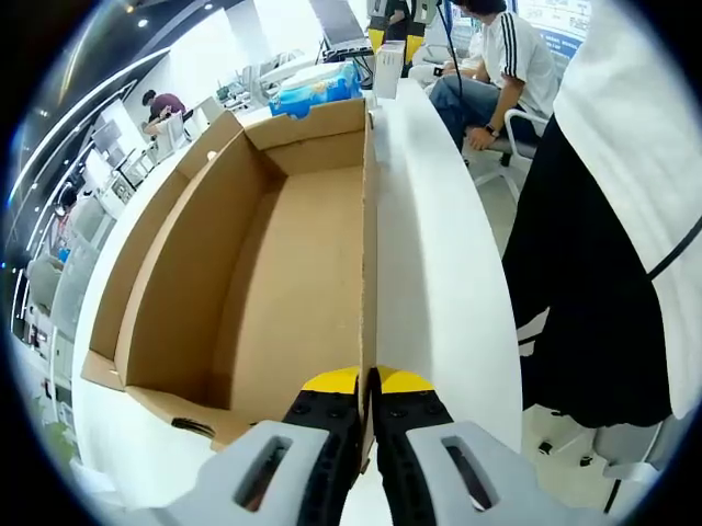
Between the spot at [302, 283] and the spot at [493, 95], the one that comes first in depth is the spot at [302, 283].
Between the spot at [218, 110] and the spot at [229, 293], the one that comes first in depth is the spot at [229, 293].
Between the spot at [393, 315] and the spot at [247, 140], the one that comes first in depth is the spot at [393, 315].
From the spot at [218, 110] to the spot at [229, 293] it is 412.9 centimeters.
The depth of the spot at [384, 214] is 22.9 centimeters.
